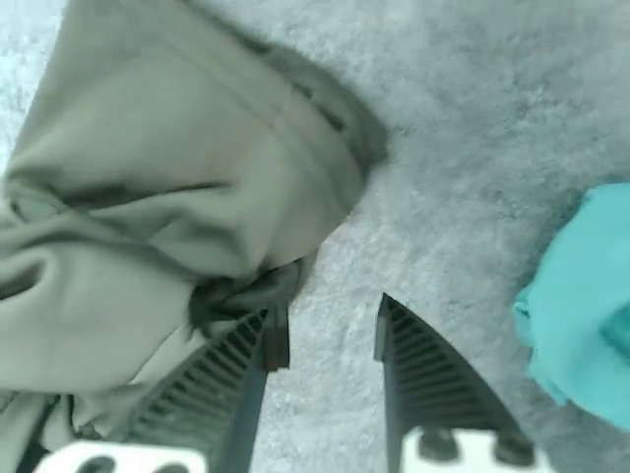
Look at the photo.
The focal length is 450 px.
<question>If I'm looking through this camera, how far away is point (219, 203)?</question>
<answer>about 6.7 inches</answer>
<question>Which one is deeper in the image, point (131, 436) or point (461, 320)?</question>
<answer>point (461, 320)</answer>
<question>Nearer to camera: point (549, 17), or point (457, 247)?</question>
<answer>point (549, 17)</answer>
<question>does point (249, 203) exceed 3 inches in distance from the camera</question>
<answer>yes</answer>
